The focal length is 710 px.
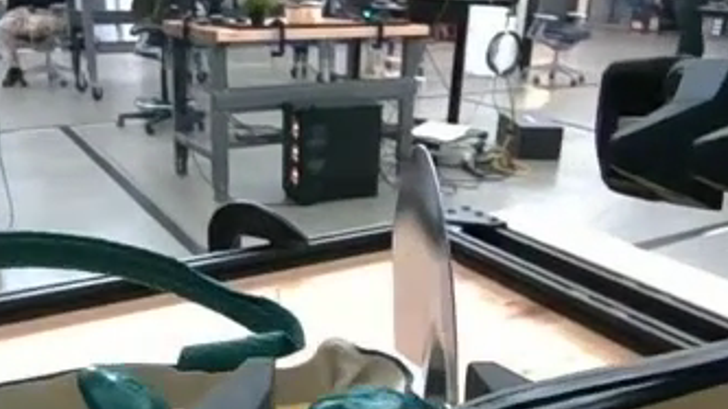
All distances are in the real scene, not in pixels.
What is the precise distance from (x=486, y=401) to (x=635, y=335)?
19.39 inches

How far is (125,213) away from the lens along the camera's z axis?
336.2cm

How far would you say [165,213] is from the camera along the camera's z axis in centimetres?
339.0

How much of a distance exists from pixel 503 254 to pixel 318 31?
2.904 metres

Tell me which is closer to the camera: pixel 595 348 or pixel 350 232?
pixel 595 348

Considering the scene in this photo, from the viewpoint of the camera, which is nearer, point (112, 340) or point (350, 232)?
point (112, 340)

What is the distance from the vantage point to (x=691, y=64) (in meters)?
0.304

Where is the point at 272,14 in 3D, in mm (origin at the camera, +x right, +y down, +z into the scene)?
(-458, -924, 3553)

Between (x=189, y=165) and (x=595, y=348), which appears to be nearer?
(x=595, y=348)

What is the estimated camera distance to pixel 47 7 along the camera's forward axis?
503.2cm

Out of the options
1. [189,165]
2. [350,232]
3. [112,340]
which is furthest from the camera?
[189,165]

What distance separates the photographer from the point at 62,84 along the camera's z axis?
544.9 centimetres

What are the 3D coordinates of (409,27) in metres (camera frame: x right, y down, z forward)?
(0.217, -0.866, 3.640)

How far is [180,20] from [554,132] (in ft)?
7.854

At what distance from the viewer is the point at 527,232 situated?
71.5 centimetres

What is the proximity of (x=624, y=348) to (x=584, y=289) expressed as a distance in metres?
0.074

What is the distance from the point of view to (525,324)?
566mm

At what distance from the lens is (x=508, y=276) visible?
2.087 ft

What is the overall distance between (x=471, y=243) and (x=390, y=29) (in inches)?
119.26

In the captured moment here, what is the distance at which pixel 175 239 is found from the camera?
3.098m

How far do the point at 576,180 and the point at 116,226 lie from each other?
8.534 ft

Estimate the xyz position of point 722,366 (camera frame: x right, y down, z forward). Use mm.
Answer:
(49, 22, 99)

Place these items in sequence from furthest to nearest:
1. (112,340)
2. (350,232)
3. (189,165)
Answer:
(189,165)
(350,232)
(112,340)
